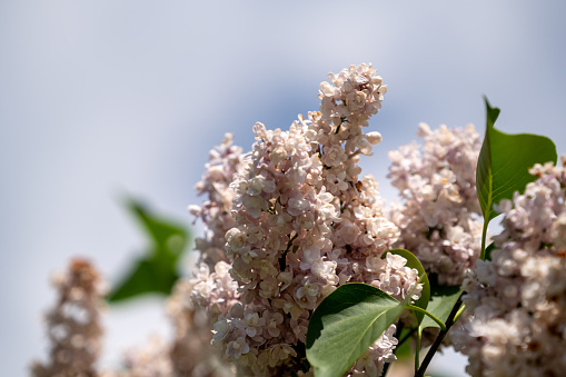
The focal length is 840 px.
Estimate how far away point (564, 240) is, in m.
0.36
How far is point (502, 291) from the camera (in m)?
0.37
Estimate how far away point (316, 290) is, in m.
0.42
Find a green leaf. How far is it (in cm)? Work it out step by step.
Position in the image: (506, 165)
Opposite edges: (480, 257), (519, 134)
Size in pixels = sqrt((519 - 480)^2 + (257 - 134)^2) = 129 px
Actual size: about 6.5 cm
Depth = focal length * actual size / size in pixels = 840 * 6.5 / 129 = 42.3 cm
